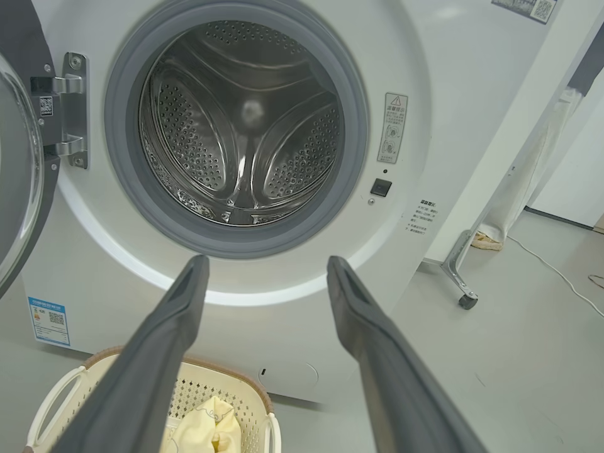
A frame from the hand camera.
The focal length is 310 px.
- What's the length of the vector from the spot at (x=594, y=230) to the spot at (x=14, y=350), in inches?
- 157.0 inches
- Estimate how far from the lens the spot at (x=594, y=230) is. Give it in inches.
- 116.7 inches
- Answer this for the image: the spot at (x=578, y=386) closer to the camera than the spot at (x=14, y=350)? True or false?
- false
